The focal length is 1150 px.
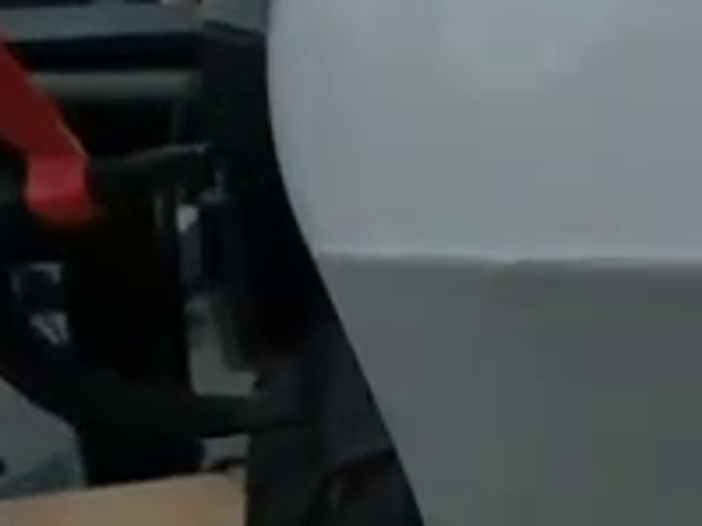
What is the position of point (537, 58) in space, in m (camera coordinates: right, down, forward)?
(0.010, -0.011, 0.063)

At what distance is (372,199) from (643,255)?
1.7cm

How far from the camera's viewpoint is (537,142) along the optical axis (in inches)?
2.47

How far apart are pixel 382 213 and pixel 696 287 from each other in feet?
0.06

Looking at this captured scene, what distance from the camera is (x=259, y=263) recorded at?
20.5 centimetres

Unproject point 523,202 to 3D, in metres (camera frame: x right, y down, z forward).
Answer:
(0.010, -0.003, 0.063)

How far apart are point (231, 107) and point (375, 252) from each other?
134 mm

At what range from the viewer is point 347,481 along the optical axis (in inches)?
5.67

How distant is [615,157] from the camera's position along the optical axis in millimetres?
61

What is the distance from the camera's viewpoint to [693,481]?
66 mm

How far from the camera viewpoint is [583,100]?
2.43 inches

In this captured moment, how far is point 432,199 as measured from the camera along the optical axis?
0.219 ft

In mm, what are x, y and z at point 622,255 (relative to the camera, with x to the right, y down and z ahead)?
(15, 0, 61)

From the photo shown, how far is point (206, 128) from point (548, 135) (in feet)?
0.49

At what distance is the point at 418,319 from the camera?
0.07 meters

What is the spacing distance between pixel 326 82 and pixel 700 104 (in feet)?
0.08

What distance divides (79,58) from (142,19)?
6.5 cm

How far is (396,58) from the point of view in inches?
2.67
